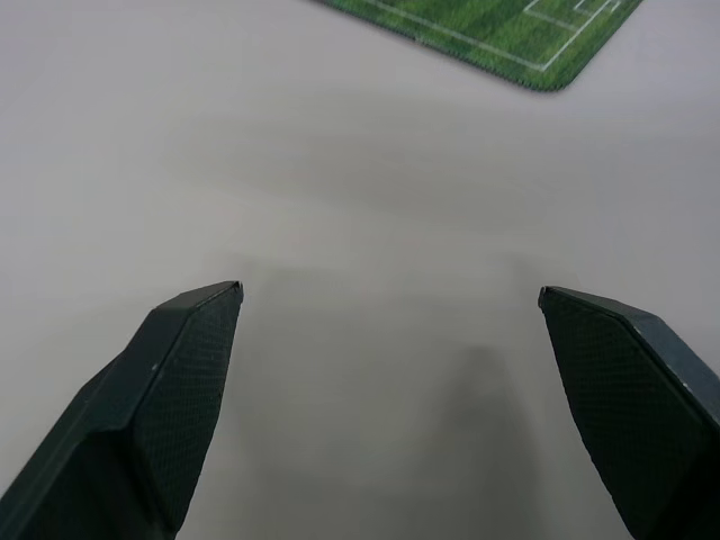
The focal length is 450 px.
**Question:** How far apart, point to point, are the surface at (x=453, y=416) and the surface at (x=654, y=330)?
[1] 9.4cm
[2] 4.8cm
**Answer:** [2] 4.8cm

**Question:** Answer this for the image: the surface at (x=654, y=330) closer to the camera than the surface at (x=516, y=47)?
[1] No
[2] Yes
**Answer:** [2] Yes

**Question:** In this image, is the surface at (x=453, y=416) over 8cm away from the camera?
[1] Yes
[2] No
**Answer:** [1] Yes

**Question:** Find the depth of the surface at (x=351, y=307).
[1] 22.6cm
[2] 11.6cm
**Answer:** [2] 11.6cm

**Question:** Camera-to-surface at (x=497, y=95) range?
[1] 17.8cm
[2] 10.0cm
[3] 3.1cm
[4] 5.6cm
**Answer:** [1] 17.8cm

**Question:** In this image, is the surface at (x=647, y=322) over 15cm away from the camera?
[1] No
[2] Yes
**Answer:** [1] No

